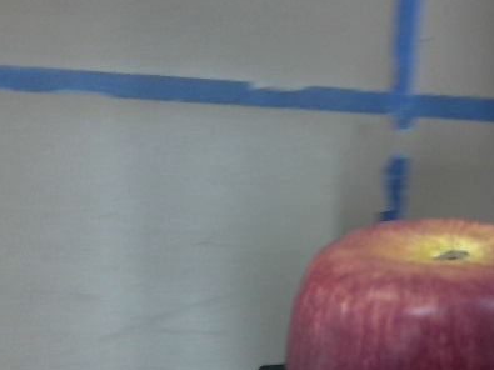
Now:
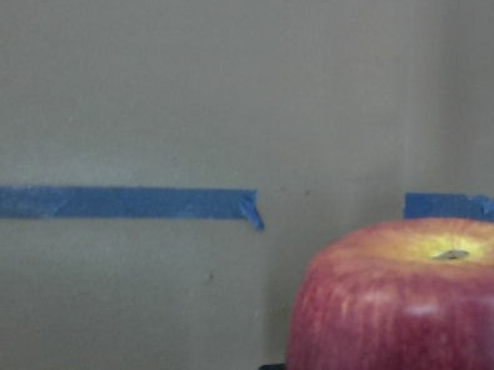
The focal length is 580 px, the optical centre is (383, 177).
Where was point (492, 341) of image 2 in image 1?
moved
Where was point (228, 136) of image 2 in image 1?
out of view
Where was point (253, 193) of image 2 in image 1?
out of view
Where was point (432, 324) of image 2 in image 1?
moved
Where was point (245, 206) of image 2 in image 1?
out of view
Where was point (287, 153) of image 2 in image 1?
out of view
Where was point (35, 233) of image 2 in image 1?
out of view
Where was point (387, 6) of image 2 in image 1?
out of view
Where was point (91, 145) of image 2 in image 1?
out of view
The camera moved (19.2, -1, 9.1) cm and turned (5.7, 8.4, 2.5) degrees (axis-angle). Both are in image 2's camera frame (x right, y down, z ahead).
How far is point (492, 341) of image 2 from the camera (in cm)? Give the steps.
Same point in image 1: it moved, so can't triangulate
Depth ≈ 12.5 cm
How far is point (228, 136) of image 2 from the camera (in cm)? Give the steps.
Same point in image 1: out of view, so can't triangulate
Depth ≈ 19.1 cm
